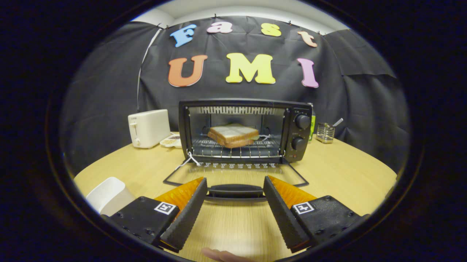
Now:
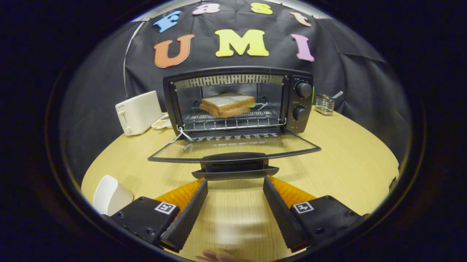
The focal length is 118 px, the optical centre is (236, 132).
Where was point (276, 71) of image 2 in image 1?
[278, 104]
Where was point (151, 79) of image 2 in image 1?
[163, 95]
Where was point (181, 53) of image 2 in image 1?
[194, 74]
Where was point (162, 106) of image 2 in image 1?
[172, 126]
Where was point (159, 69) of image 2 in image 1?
[172, 87]
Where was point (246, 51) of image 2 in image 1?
[254, 78]
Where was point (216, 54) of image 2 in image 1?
[226, 79]
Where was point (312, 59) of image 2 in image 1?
[316, 85]
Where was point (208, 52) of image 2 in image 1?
[219, 76]
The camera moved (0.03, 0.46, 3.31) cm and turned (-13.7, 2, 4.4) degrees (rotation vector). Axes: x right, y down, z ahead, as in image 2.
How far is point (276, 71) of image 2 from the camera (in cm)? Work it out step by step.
In image 1: (278, 104)
Lens distortion: too large to triangulate
Estimated depth ≈ 19.8 cm
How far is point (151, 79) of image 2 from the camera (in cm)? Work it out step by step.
In image 1: (163, 95)
Lens distortion: too large to triangulate
Estimated depth ≈ 57.7 cm
